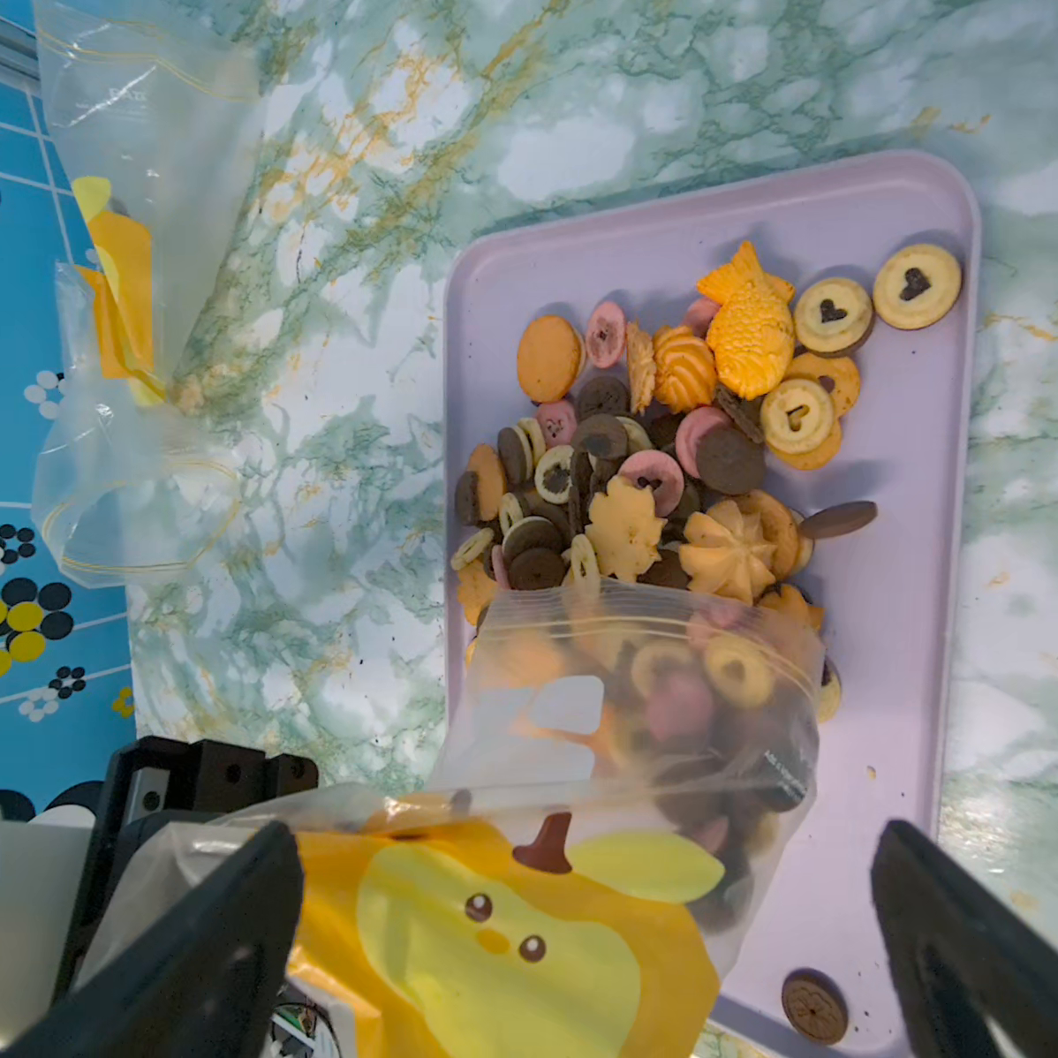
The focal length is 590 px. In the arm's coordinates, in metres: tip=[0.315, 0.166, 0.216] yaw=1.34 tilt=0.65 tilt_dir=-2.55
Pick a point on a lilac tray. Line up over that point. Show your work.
Lilac tray: pixel (909, 587)
Where the gripper would land: (741, 672)
Offset right in the picture ≈ 0.048 m
Offset up in the picture ≈ 0.018 m
Picture right, in the arm's axes = (cos(yaw), sin(yaw)) = (cos(1.34), sin(1.34)) = (0.229, 0.973)
Picture up, in the arm's axes = (-sin(yaw), cos(yaw)) = (-0.973, 0.229)
Move = offset right * picture right + offset up * picture up = 0.048 * (0.229, 0.973) + 0.018 * (-0.973, 0.229) = (-0.007, 0.051) m
Target = tip + move = (0.315, 0.166) + (-0.007, 0.051) = (0.308, 0.217) m
Length of the move = sqrt((-0.007)^2 + 0.051^2) = 0.051 m
Lined up before moving (within 0.02 m)? 0.051 >= 0.02, so no
